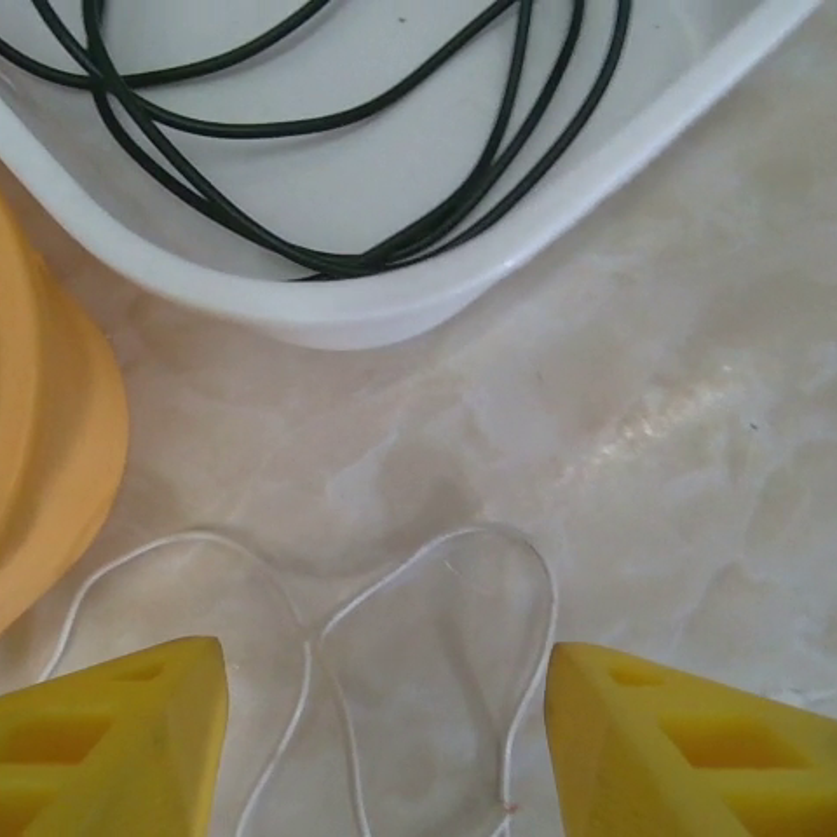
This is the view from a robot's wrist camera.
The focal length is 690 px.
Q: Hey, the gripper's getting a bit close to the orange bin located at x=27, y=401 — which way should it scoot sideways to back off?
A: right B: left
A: A
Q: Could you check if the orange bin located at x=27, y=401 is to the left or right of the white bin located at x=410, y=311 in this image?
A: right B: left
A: B
